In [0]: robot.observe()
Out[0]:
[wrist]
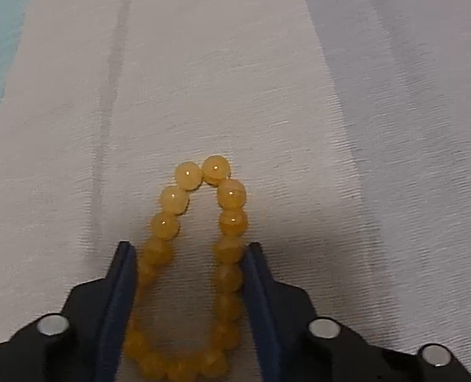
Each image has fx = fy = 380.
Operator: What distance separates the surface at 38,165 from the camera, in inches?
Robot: about 5.4 inches
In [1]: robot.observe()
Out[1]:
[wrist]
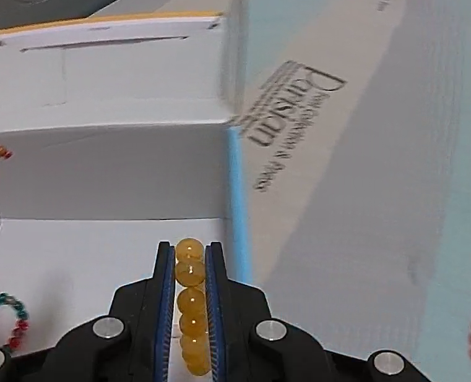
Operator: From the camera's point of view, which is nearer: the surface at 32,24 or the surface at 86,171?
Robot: the surface at 86,171
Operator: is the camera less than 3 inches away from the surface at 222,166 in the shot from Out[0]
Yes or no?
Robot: no
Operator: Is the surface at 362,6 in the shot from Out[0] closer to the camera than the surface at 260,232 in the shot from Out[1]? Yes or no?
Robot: yes
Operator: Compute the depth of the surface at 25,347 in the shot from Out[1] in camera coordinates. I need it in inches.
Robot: about 10.7 inches
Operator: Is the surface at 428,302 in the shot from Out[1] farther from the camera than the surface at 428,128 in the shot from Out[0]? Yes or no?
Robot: yes
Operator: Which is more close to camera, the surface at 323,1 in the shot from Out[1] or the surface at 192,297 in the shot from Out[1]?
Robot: the surface at 192,297 in the shot from Out[1]
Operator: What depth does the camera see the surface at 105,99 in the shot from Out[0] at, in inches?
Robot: about 5.8 inches
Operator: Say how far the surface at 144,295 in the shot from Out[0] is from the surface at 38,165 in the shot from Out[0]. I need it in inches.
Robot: about 2.7 inches
